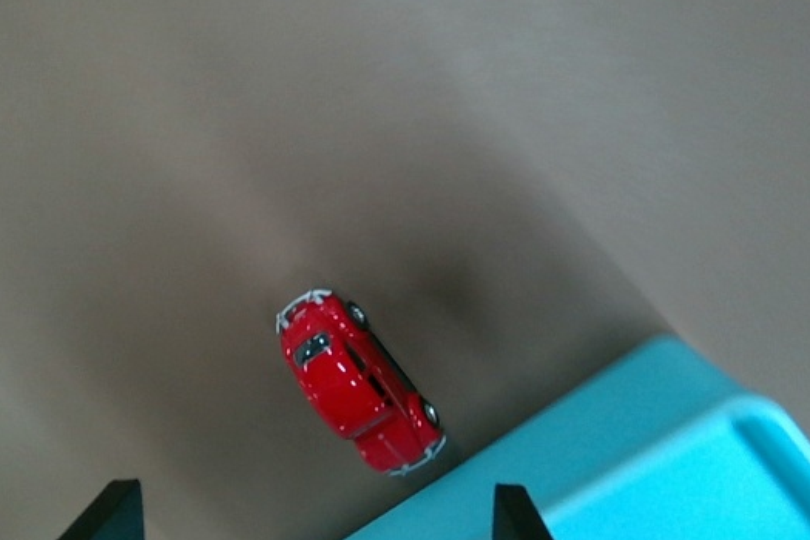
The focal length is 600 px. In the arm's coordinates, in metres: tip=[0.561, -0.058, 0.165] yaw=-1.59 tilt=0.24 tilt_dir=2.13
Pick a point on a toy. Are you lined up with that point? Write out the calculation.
Toy: pixel (351, 378)
Where the gripper would land: (403, 313)
Offset right in the image ≈ -0.021 m
Offset up in the image ≈ -0.022 m
Image right, in the arm's axes = (cos(yaw), sin(yaw)) = (cos(-1.59), sin(-1.59)) = (-0.019, -1.000)
Image up, in the arm's axes = (-sin(yaw), cos(yaw)) = (1.000, -0.019)
Move = offset right × image right + offset up × image up = -0.021 × (-0.019, -1.000) + (-0.022) × (1.000, -0.019) = (-0.022, 0.021) m
Target = tip + move = (0.561, -0.058) + (-0.022, 0.021) = (0.539, -0.037) m
Distance to move = √((-0.022)² + 0.021²) = 0.030 m
Lined up (within 0.02 m)? 0.030 ≥ 0.02, so no
